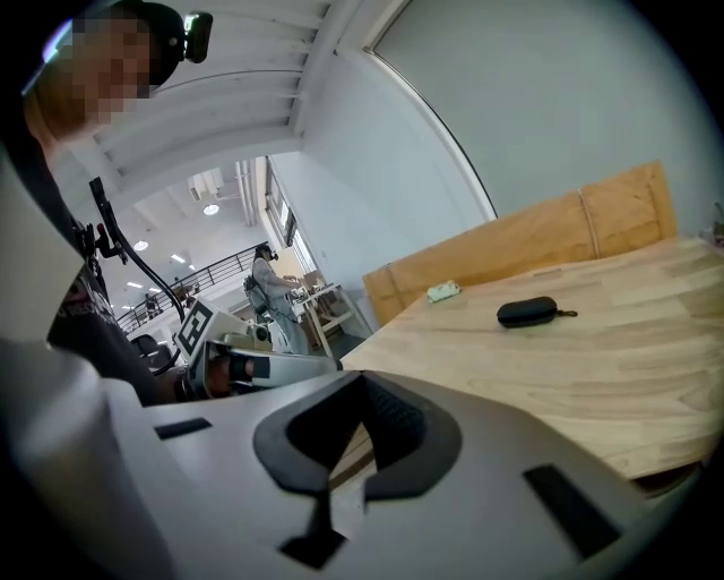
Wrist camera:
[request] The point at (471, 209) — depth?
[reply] It's 28.1 in away.
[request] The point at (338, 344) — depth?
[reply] It's 80.4 in away.
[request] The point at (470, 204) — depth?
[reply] It's 27.9 in away.
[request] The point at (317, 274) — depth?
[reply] It's 103.4 in away.
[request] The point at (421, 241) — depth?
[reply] It's 41.0 in away.
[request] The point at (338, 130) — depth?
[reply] It's 45.2 in away.
